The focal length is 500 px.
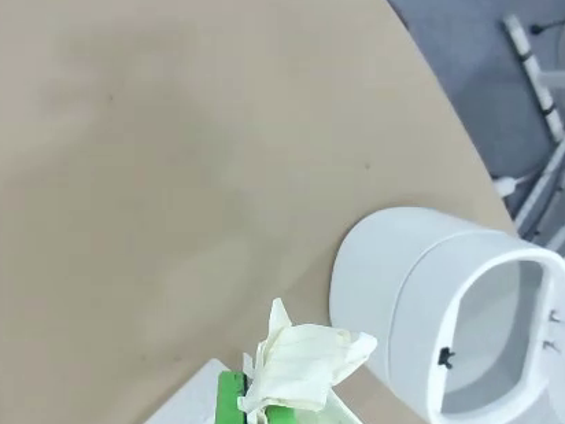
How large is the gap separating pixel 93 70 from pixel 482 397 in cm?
35.8

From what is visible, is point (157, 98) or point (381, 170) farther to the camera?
point (381, 170)

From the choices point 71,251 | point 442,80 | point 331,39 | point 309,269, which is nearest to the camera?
point 71,251

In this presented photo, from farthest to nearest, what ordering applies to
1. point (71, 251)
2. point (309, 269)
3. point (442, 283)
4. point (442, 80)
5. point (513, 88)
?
point (513, 88) > point (442, 80) > point (309, 269) > point (71, 251) > point (442, 283)

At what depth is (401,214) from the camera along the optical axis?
1.218 feet

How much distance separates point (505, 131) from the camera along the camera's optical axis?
1.607 m

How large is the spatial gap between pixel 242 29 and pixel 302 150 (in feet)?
0.320

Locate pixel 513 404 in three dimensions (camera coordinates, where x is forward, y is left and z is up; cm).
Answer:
(31.8, -17.0, -13.6)

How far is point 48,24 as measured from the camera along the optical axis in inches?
11.06

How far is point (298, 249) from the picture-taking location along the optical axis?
379 mm

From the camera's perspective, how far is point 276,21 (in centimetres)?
33.6

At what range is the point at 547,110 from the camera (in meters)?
1.628

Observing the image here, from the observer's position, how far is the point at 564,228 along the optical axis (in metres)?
1.860

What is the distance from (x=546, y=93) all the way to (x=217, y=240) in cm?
164.8

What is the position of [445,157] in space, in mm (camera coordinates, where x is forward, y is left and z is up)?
(412, -139, 49)

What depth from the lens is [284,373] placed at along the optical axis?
0.427ft

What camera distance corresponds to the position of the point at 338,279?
0.380m

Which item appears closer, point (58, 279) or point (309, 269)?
point (58, 279)

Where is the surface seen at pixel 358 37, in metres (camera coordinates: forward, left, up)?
(0.361, -0.058, 0.133)

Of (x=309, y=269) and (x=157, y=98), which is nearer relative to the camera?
(x=157, y=98)

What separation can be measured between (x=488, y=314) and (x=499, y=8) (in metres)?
1.478

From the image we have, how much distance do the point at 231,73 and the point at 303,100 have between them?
2.25 inches

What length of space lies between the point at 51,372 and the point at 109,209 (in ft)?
0.427
